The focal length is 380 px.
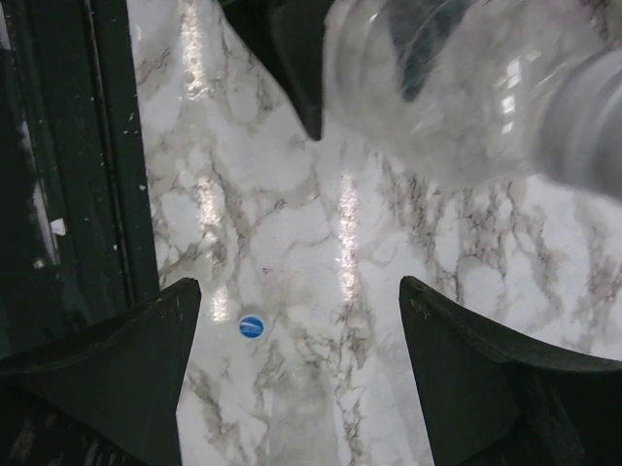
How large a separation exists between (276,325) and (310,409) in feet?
0.37

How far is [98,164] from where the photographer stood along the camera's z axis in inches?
13.80

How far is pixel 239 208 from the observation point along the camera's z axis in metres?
0.36

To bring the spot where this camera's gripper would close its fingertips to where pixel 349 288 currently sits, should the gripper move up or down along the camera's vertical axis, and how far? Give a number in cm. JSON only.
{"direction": "down", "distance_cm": 3.6}

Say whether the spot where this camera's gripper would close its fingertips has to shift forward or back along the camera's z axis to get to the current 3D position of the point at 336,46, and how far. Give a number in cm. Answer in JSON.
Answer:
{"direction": "forward", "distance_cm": 2.5}

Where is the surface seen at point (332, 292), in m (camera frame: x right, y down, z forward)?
(0.020, 0.059, 0.393)

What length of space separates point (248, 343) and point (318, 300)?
89 mm

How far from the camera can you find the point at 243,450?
0.45m

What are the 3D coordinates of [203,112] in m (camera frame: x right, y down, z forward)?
(-0.098, -0.109, 0.339)

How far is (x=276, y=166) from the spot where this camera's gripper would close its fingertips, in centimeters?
22.3

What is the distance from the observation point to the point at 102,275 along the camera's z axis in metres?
0.38

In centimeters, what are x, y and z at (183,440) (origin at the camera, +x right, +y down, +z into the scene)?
(-15.2, 23.9, 44.0)

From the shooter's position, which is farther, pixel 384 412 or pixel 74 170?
pixel 384 412

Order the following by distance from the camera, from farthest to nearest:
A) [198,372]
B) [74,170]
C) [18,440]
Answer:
[198,372]
[74,170]
[18,440]

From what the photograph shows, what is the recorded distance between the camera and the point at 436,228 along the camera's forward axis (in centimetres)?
37.7

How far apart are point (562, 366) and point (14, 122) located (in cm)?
42.4

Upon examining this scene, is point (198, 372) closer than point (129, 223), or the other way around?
point (129, 223)

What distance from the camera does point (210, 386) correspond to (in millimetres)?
420

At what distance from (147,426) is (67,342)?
0.03 meters

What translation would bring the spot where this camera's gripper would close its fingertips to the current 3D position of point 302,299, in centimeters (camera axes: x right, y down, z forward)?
(-0.5, 4.7, 24.5)

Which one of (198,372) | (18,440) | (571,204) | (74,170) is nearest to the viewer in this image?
(18,440)

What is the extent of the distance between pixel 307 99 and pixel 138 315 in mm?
121

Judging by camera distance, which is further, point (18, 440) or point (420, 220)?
point (420, 220)

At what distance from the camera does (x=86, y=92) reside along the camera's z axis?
33.2 centimetres

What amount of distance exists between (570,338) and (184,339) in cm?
44.6

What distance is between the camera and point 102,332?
0.305 feet

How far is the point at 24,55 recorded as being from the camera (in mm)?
319
